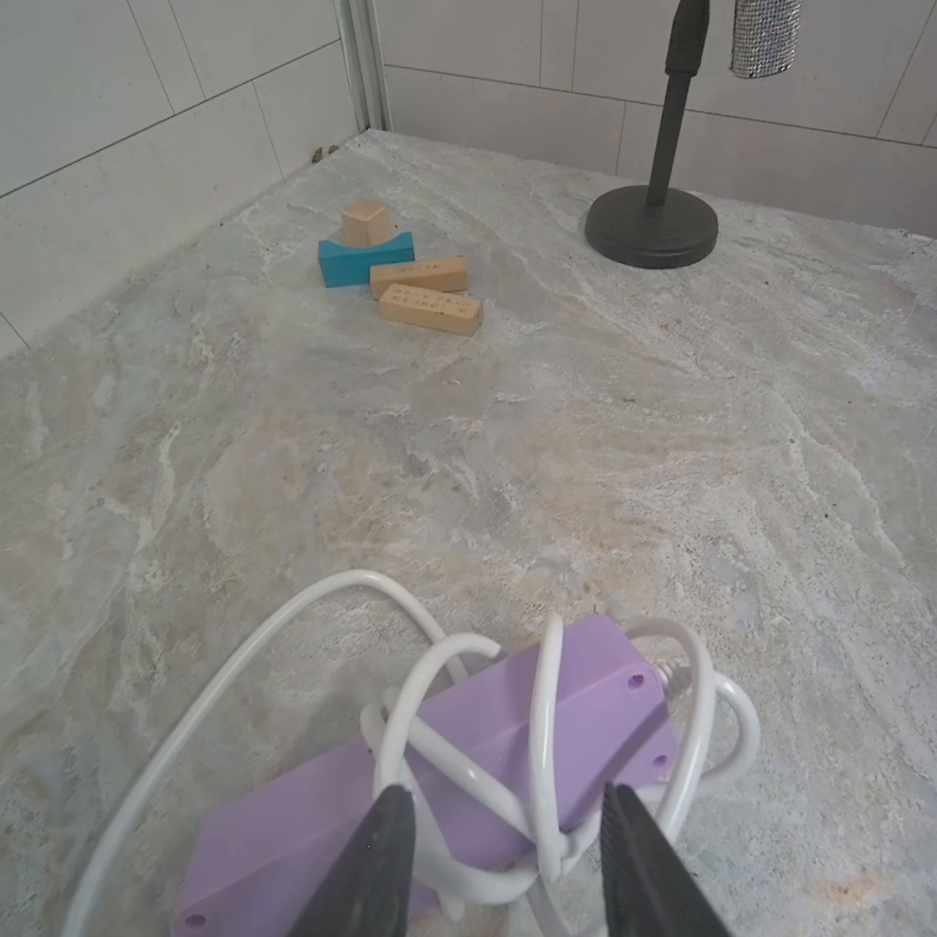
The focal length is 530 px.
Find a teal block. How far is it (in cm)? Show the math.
Pixel: (344, 262)
Endpoints: (320, 264), (414, 255)
Apparent size = √((414 - 320)² + (264 - 255)²) = 94 px
Real size ≈ 7.3 cm
Distance = focal length × real size / apparent size = 530 × 7.3 / 94 = 41.2 cm
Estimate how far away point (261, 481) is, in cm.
30.8
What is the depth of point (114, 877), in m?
0.20
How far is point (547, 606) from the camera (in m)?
0.26
